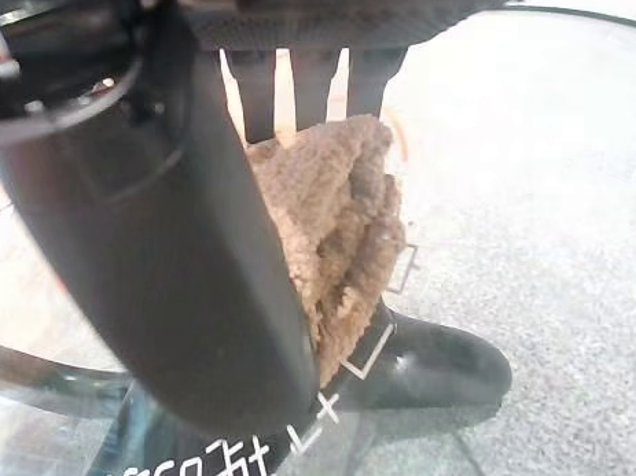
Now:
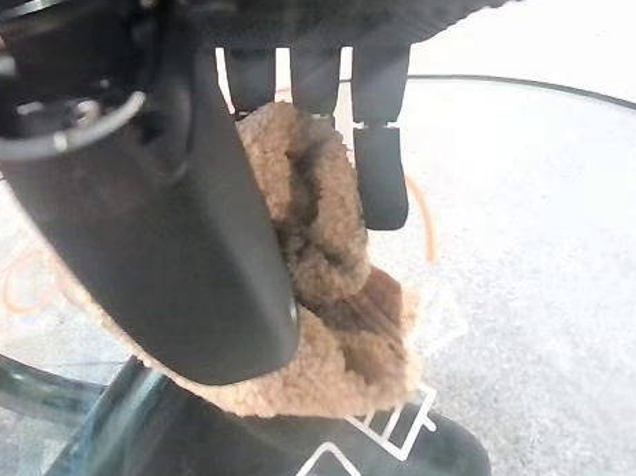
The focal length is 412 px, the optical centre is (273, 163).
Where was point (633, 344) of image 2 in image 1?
[626, 242]
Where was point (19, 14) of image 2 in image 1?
on the gripper
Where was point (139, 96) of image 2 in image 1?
moved
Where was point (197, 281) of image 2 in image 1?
on the gripper
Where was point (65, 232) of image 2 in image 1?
on the gripper
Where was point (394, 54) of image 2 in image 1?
on the gripper
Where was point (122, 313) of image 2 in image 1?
on the gripper
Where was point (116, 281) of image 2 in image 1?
on the gripper
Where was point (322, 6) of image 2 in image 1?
on the gripper
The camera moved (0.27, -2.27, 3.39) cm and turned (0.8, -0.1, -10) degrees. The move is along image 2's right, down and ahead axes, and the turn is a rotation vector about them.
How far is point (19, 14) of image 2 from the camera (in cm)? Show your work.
Match in image 1: it moves with the camera, so can't triangulate
Depth by eye: about 4.9 cm
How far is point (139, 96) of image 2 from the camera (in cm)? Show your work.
Match in image 1: it moved, so can't triangulate
Depth by eye: about 4.9 cm
